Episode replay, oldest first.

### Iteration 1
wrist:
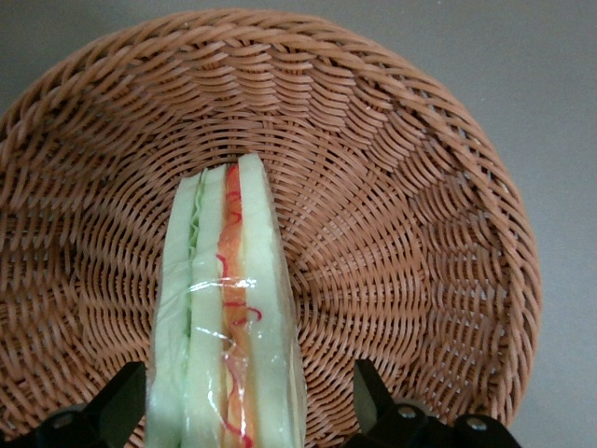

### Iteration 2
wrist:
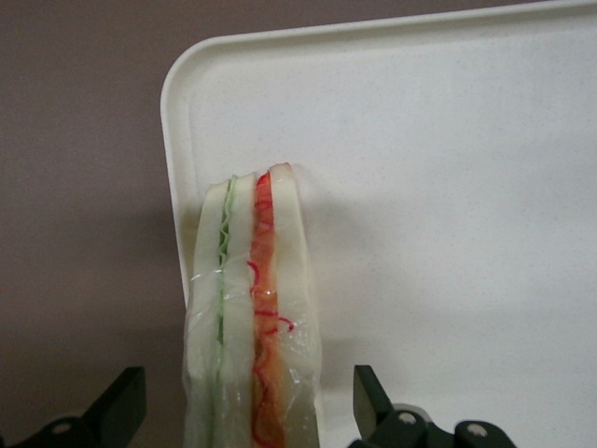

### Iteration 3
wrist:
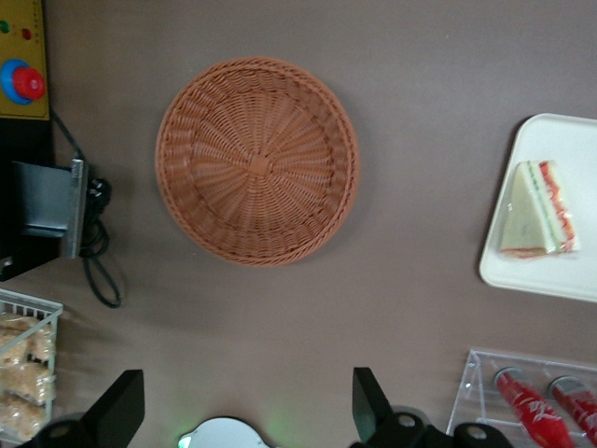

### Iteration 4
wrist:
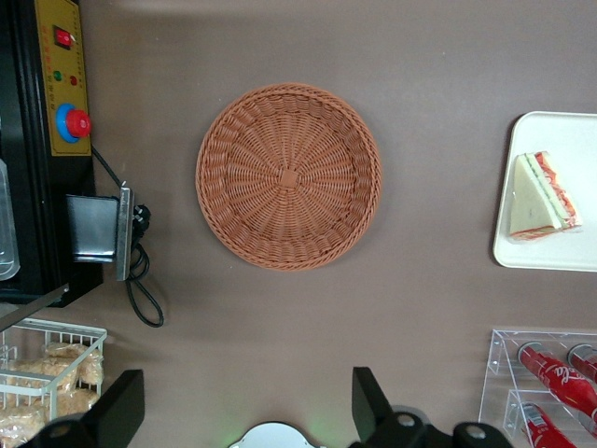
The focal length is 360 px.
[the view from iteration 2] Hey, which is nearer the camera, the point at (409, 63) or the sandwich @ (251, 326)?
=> The sandwich @ (251, 326), I think.
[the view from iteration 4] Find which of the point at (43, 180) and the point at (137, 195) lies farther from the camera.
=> The point at (137, 195), it's more distant.
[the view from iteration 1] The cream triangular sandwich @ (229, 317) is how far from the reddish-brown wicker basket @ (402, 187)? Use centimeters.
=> approx 12.2 centimetres
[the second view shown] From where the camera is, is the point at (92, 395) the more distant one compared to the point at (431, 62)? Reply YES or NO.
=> YES
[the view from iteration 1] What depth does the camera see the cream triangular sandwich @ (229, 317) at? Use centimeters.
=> About 13.5 centimetres from the camera.
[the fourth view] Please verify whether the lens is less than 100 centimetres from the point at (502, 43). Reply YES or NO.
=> YES
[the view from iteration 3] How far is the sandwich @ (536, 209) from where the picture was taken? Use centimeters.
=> Depth: 48.5 centimetres.
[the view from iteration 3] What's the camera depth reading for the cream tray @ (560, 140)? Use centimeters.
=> About 52.0 centimetres from the camera.
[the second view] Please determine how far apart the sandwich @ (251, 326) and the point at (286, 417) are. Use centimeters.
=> About 3.6 centimetres apart.
